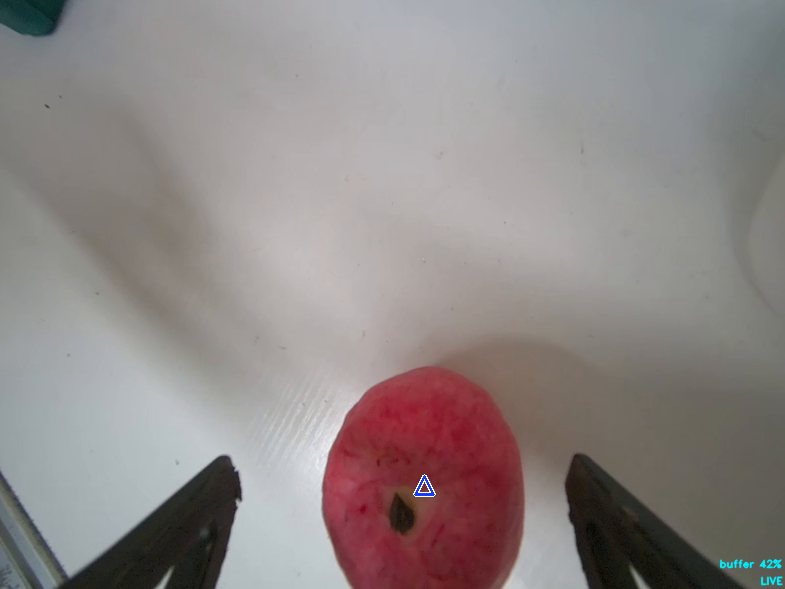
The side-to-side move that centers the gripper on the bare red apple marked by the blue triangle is 0.008 meters to the right.
